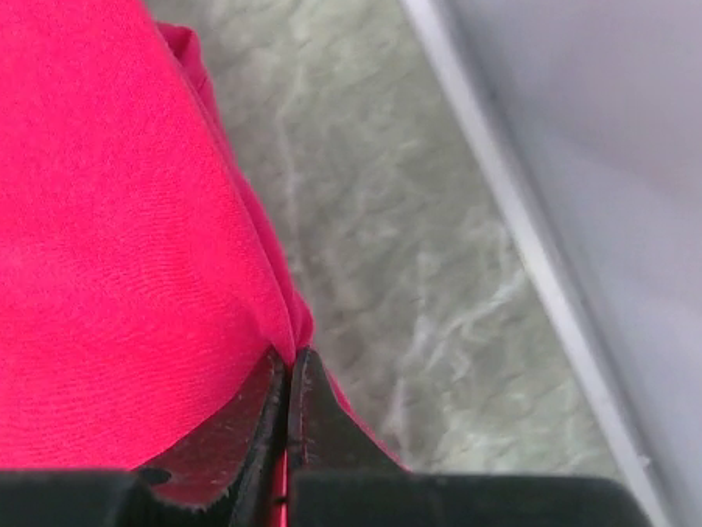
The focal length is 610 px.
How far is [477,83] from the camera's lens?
7.53 inches

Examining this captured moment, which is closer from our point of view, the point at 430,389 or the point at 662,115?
the point at 662,115

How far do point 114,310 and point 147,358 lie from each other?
0.02m

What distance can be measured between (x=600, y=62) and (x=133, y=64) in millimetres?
123

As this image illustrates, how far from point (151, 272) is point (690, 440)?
0.19 metres

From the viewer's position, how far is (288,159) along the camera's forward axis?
0.18 m

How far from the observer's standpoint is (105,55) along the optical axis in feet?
0.50

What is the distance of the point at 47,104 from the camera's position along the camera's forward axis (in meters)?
0.15

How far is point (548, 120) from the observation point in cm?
19.6

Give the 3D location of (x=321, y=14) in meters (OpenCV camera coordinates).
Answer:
(-0.009, -0.070, 0.174)

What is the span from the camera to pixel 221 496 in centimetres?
6.0

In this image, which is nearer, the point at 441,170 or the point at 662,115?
the point at 662,115

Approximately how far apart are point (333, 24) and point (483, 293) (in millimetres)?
94

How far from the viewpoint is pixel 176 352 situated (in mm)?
164

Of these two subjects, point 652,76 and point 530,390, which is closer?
point 652,76

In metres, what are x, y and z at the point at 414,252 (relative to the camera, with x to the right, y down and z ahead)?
(0.019, -0.003, 0.191)

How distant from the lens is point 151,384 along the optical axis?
0.16 meters

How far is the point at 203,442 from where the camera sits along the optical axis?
0.09 m

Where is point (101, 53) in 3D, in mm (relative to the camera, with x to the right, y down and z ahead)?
(-63, -53, 152)

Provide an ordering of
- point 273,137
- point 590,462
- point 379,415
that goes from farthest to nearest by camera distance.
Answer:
point 590,462 → point 379,415 → point 273,137

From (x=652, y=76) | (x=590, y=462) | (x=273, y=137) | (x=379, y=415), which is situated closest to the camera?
(x=652, y=76)

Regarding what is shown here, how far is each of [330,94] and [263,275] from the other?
5.7cm

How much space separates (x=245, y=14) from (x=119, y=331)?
0.09 m
